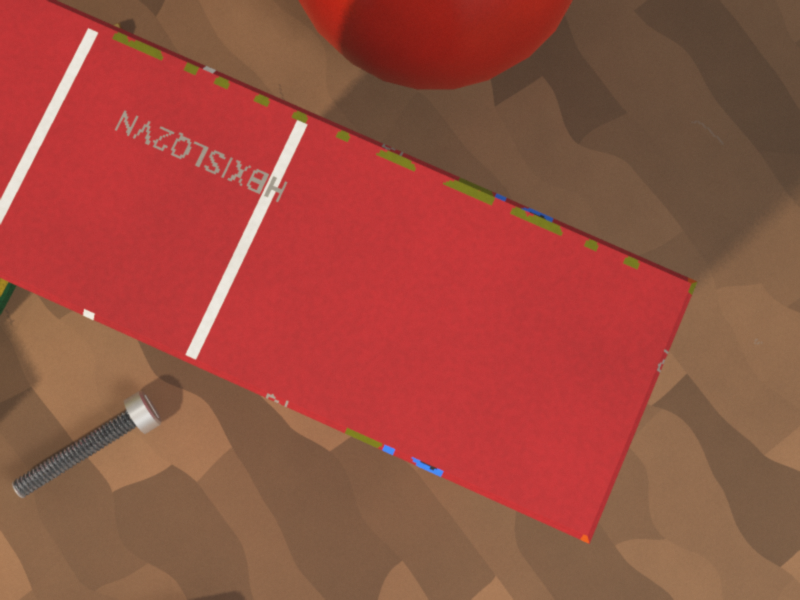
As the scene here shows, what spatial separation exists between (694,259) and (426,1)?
0.384ft

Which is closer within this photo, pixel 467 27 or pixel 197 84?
pixel 197 84

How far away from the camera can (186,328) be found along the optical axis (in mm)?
138

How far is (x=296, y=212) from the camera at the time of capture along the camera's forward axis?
14.1 centimetres

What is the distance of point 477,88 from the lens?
32.4 cm

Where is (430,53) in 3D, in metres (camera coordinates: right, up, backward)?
(0.008, 0.063, -0.271)

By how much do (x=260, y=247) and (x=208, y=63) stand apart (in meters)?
0.199

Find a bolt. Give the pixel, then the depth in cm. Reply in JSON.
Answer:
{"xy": [92, 443], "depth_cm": 29.9}

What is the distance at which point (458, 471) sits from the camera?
0.136 m

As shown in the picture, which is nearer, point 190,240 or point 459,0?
point 190,240

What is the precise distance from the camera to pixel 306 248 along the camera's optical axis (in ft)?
0.460

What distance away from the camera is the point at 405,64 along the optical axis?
27.7 cm

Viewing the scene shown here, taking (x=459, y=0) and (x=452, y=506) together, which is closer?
(x=459, y=0)

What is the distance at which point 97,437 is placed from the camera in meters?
0.300

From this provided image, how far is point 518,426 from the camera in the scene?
0.451 feet

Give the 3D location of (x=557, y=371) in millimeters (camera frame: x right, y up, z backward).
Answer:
(20, -9, -138)

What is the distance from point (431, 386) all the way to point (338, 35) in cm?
16.4
